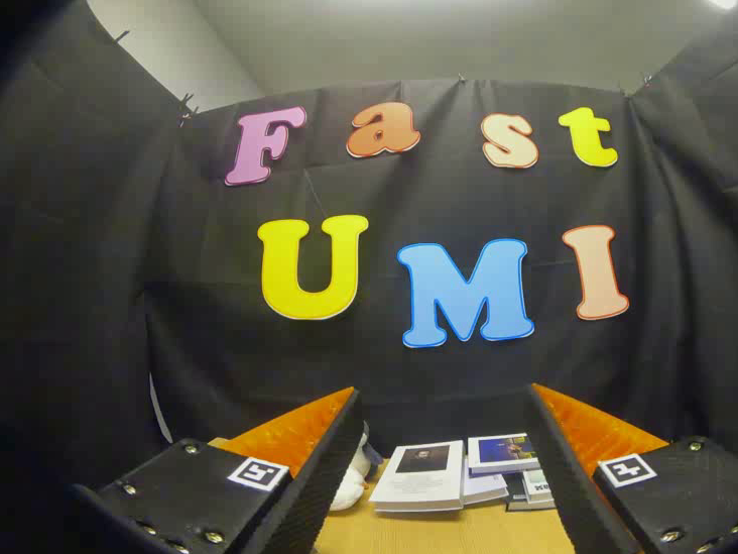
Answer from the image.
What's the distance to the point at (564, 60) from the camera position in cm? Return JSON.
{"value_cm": 163.9}
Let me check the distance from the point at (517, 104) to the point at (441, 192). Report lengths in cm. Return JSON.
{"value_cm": 50.1}
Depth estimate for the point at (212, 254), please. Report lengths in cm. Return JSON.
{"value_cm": 103.1}
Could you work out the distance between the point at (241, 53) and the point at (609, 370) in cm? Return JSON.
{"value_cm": 334.3}
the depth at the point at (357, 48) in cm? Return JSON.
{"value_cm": 198.5}
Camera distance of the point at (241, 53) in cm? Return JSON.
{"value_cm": 203.9}
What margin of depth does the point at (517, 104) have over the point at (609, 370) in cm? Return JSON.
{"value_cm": 21.0}
